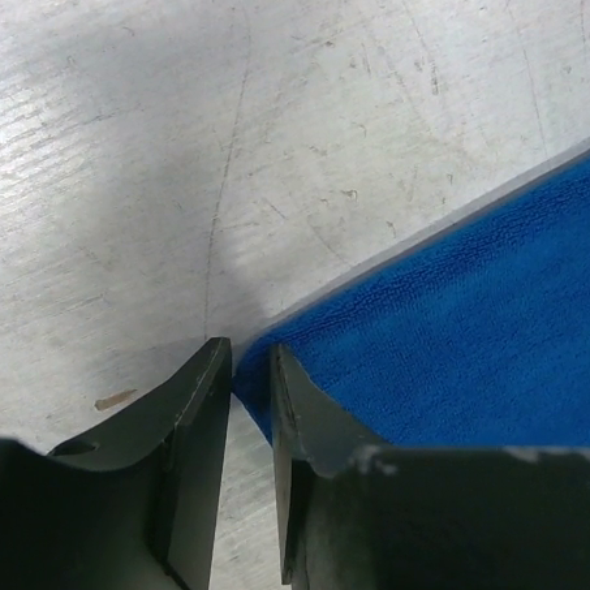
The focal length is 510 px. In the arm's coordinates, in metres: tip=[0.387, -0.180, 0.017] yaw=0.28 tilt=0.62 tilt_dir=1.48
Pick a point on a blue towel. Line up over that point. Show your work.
Blue towel: pixel (530, 328)
Spot straight below the gripper: (245, 348)
Error right in the picture ~ 0.099 m
Error up in the picture ~ -0.003 m
Picture right, in the arm's axes = (cos(yaw), sin(yaw)) = (cos(0.28), sin(0.28)) = (0.961, 0.276)
Picture up, in the arm's axes = (-sin(yaw), cos(yaw)) = (-0.276, 0.961)
Move = error right * picture right + error up * picture up = 0.099 * (0.961, 0.276) + (-0.003) * (-0.276, 0.961) = (0.096, 0.024) m
Goal = tip + move = (0.387, -0.180) + (0.096, 0.024) = (0.483, -0.156) m
Length of the move = sqrt(0.096**2 + 0.024**2) = 0.099 m
Lined up before the move (within 0.02 m)? 0.099 >= 0.02, so no
